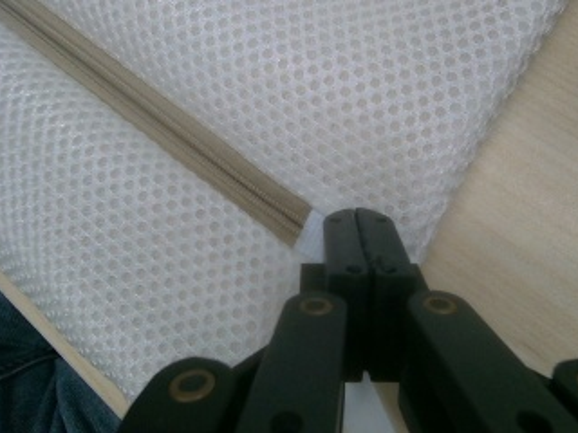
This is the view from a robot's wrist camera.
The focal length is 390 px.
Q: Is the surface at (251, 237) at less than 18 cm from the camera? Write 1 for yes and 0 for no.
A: 1
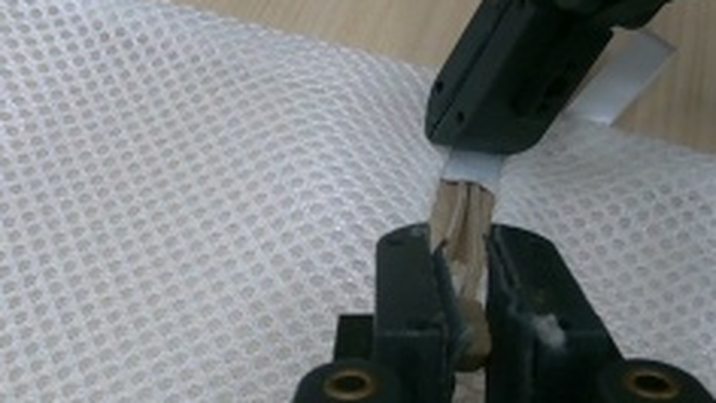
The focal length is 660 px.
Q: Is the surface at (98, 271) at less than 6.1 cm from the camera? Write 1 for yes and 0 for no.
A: 0
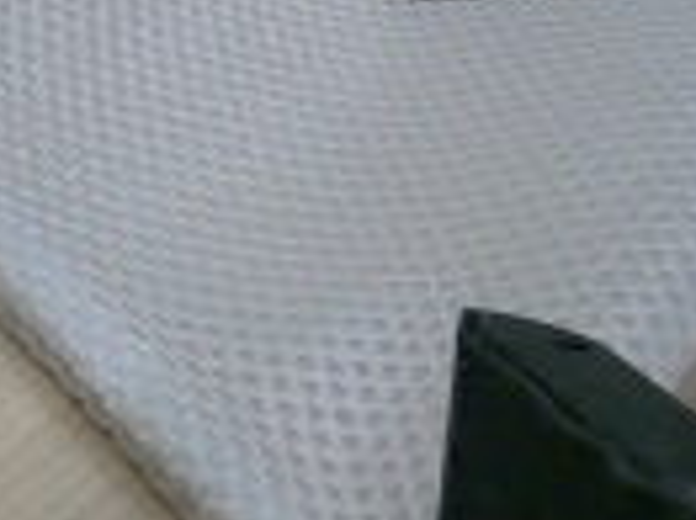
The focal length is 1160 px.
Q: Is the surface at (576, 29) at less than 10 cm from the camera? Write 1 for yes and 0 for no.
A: 0
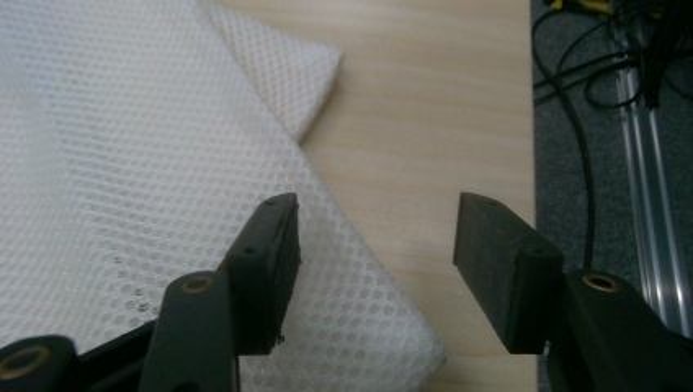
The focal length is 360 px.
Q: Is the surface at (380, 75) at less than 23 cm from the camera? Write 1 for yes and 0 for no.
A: 1
